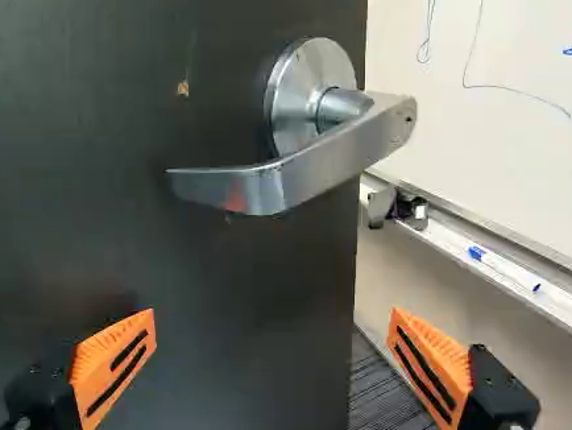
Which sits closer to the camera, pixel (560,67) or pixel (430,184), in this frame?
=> Pixel (560,67)
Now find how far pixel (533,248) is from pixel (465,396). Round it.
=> 54 centimeters
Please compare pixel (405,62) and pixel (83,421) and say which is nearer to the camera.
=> Pixel (83,421)
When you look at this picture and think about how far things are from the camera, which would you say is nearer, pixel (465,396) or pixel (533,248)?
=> Pixel (465,396)
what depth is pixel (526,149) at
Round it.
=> 53 centimeters
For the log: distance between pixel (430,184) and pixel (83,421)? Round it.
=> 72 centimeters
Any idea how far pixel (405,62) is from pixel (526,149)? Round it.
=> 30 centimeters
